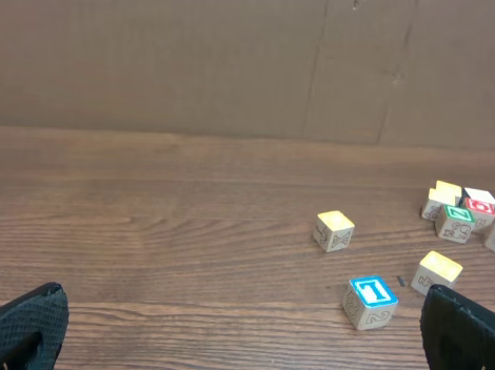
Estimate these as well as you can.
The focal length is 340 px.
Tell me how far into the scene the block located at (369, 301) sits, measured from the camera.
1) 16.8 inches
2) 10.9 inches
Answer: 2
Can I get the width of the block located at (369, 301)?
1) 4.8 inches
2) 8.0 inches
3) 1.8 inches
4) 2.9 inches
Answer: 3
